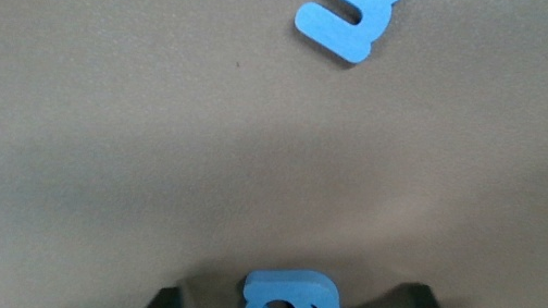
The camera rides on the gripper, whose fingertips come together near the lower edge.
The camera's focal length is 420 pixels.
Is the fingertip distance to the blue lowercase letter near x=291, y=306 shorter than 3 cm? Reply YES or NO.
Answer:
YES
